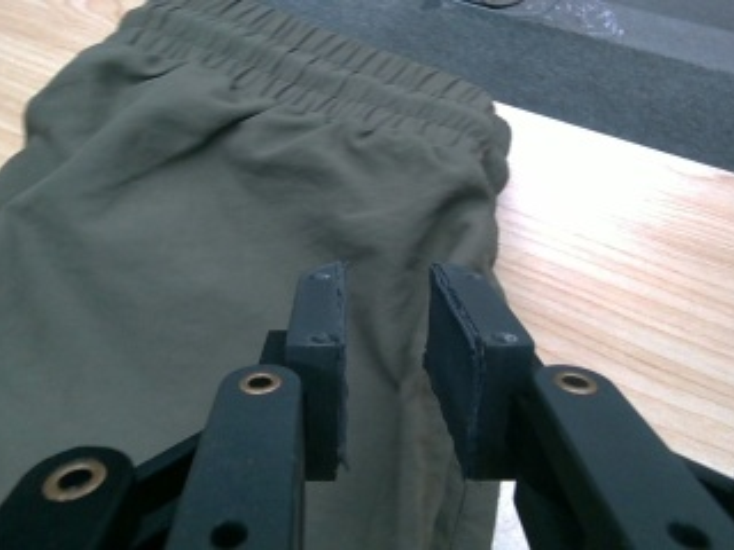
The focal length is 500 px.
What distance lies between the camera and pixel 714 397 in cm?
18.0

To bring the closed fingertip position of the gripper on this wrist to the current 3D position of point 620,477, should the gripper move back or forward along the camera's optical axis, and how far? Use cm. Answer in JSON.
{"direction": "back", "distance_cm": 5.8}

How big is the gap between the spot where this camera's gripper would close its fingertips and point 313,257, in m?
0.09

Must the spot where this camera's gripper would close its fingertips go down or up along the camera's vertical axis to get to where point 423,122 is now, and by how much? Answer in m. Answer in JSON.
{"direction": "up", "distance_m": 0.076}

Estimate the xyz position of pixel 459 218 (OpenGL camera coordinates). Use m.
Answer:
(0.036, 0.022, -0.199)

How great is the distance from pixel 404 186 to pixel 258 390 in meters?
0.15

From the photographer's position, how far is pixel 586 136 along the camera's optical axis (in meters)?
0.24

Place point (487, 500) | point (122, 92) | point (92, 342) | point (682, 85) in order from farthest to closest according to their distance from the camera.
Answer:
point (682, 85) > point (122, 92) > point (92, 342) > point (487, 500)

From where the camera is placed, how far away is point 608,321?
0.20 metres

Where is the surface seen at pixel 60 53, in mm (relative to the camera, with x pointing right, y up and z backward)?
(-173, 125, -272)

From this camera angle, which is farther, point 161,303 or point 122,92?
point 122,92

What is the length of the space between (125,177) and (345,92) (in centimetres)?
10.8

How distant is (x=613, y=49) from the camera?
1.26 m

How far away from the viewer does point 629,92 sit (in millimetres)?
1188

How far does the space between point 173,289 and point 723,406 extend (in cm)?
20.5

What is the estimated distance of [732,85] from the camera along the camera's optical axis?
1207 millimetres

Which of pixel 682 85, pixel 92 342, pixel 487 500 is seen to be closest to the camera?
pixel 487 500

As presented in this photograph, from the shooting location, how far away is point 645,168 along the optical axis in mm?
233

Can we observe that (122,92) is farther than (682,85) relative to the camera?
No

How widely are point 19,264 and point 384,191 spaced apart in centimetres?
15.1

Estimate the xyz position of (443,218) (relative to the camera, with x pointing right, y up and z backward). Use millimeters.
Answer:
(30, 22, -199)

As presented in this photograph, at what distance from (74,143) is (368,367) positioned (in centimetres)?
17.3

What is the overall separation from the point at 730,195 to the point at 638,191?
0.129 feet

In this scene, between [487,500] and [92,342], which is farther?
[92,342]

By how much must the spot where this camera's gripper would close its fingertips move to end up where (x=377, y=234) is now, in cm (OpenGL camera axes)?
(-0.1, 2.2, -8.1)

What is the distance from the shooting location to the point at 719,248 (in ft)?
0.69

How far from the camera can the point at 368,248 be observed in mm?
193
